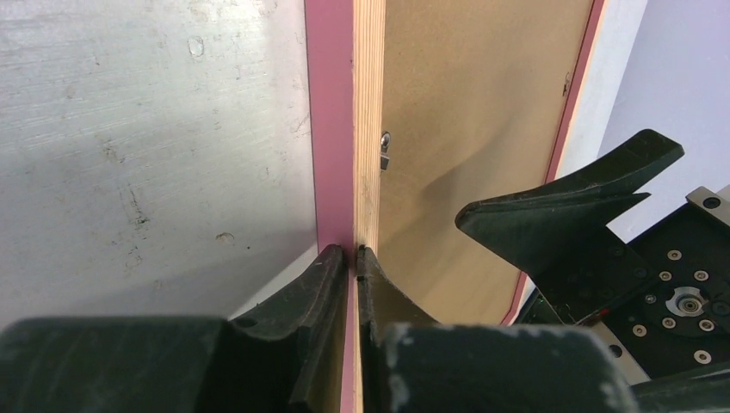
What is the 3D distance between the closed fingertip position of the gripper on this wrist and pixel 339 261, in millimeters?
26

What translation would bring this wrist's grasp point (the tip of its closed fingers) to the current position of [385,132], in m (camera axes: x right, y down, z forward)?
(0.014, -0.050, 0.007)

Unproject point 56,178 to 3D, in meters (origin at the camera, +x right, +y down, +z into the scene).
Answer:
(-0.068, -0.007, 0.081)

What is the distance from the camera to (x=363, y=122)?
4.92 inches

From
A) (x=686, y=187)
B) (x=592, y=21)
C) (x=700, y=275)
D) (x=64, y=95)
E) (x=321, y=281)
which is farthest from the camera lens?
(x=686, y=187)

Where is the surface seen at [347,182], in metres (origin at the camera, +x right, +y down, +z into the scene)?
(-0.006, -0.010, 0.133)

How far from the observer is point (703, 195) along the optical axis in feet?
0.598

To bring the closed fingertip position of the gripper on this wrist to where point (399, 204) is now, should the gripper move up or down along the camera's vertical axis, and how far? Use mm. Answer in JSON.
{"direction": "up", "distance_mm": 20}

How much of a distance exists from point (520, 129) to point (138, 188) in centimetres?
26.7

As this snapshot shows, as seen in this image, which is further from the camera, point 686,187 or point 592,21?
point 686,187

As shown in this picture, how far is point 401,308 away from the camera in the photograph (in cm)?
8.3

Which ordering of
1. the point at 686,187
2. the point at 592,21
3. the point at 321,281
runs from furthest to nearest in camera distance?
the point at 686,187, the point at 592,21, the point at 321,281

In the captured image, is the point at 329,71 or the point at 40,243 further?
the point at 329,71

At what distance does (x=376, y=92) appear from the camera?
0.411 ft

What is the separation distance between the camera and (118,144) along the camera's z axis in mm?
88

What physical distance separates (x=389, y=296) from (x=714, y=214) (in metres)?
0.184

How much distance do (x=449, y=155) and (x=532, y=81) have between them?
115mm

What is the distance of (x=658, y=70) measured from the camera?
673 mm

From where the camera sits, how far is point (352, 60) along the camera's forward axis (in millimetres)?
113

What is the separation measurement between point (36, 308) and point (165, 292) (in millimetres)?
30

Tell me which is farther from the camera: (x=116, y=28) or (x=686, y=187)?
(x=686, y=187)

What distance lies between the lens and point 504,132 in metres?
0.261

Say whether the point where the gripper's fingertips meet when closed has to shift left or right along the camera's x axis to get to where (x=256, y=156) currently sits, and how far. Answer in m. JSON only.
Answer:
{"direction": "left", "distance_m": 0.029}

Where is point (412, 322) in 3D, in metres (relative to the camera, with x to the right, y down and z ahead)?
(0.010, 0.023, 0.076)

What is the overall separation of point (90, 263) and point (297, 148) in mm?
70

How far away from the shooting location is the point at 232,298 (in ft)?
0.434

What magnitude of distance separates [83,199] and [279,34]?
6.9 cm
